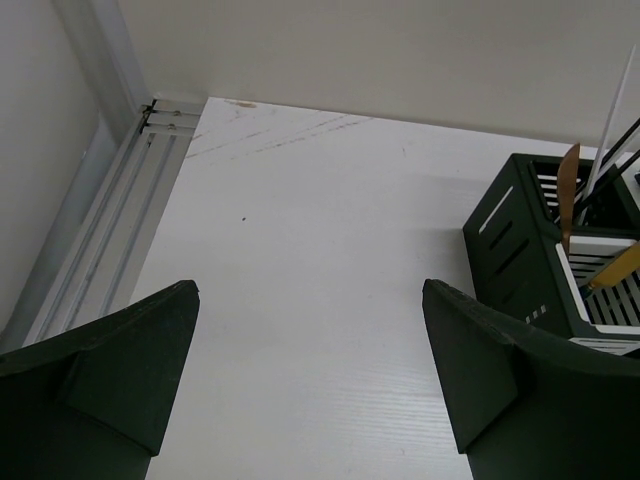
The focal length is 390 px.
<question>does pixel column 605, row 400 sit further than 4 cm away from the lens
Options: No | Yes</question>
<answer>Yes</answer>
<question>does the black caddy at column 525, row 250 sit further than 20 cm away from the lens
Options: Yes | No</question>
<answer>Yes</answer>
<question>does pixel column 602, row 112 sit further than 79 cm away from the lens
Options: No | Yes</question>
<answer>No</answer>
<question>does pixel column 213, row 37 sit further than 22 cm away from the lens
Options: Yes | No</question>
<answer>Yes</answer>
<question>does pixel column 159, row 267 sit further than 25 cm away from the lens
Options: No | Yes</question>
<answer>Yes</answer>
